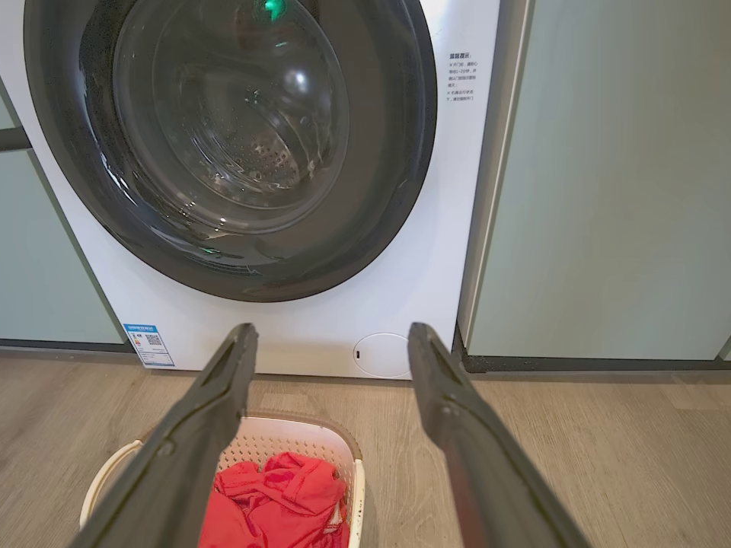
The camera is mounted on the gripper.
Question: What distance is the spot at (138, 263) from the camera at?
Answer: approx. 58.1 centimetres

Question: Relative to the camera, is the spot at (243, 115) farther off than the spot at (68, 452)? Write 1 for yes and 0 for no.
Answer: 0

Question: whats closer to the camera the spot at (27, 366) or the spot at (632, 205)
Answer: the spot at (632, 205)

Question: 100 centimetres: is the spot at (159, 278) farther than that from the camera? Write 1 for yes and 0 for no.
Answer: 0

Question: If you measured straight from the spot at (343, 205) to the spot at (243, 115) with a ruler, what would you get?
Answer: approx. 17.3 centimetres

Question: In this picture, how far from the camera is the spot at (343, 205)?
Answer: approx. 48.4 centimetres

